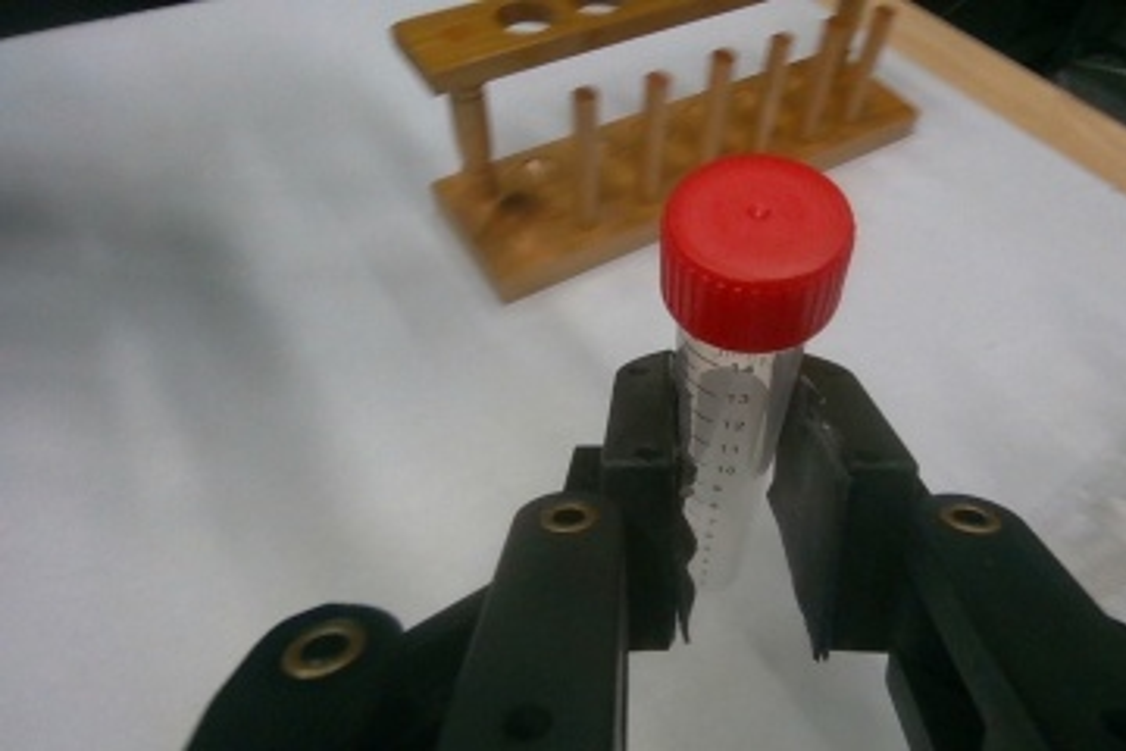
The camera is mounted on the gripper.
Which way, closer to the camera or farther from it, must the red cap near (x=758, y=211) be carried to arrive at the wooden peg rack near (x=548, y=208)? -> farther
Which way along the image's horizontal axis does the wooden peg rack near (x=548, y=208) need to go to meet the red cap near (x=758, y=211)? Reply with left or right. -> right
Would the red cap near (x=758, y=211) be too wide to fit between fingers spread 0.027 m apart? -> no
